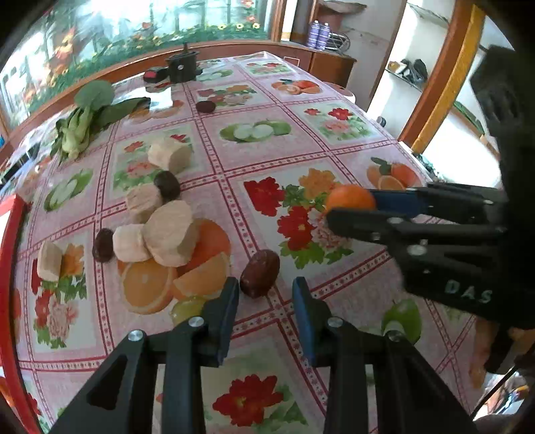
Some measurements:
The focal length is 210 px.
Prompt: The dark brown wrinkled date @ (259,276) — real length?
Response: Approx. 0.031 m.

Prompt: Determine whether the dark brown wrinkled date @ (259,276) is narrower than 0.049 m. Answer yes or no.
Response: Yes.

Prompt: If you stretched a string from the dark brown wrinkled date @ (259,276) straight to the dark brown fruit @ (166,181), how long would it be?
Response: Approx. 0.102 m.

